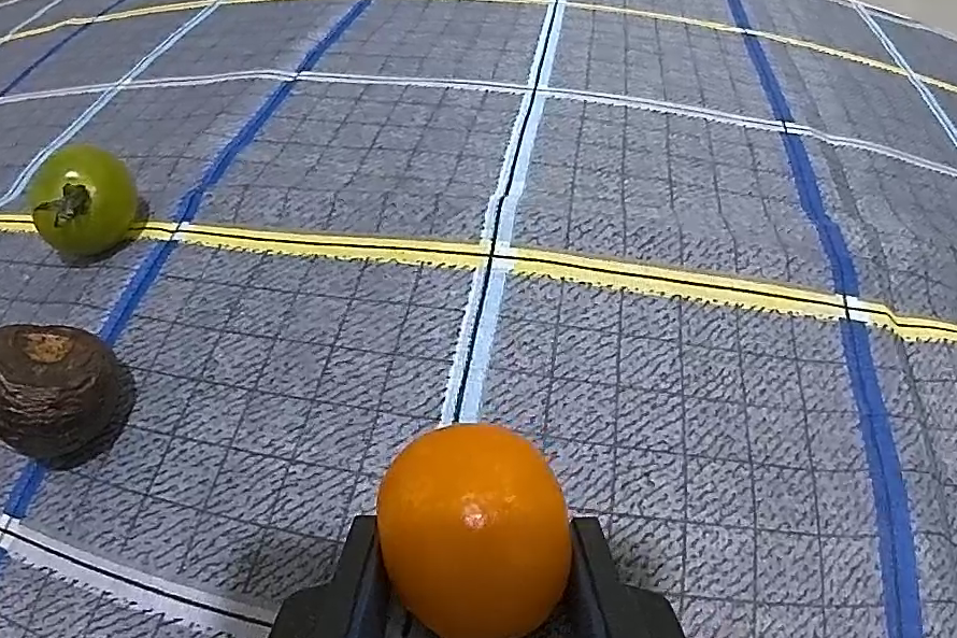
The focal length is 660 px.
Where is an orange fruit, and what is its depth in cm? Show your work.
Location: (474, 530)
Opposite edges: (380, 550), (568, 520)
Span in the image = sqrt((568 - 380)**2 + (550 - 520)**2) = 190 px
Real span ~ 3.1 cm
Depth = focal length * real span / span in the image = 660 * 3.1 / 190 = 10.8 cm
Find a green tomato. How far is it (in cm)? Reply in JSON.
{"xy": [80, 196], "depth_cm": 17.3}
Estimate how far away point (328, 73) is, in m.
0.265
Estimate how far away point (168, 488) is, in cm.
14.1
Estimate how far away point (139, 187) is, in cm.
21.6
